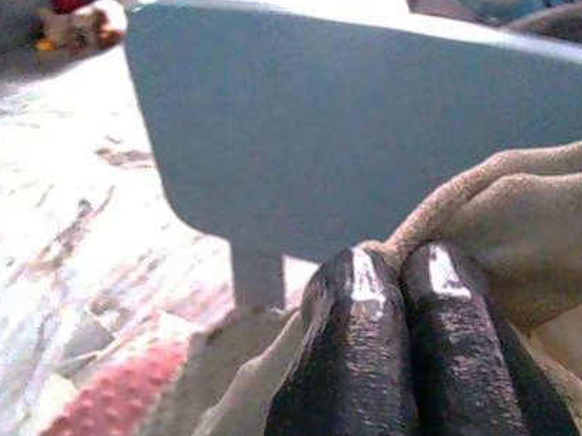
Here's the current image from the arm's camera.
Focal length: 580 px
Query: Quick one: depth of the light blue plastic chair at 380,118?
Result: 34.5 centimetres from the camera.
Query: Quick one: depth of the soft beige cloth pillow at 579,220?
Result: 11.2 centimetres from the camera.
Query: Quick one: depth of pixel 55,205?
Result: 122.6 centimetres from the camera.
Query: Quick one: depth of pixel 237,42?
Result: 36.7 centimetres from the camera.
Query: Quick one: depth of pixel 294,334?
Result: 10.9 centimetres from the camera.
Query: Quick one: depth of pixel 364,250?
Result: 9.1 centimetres from the camera.
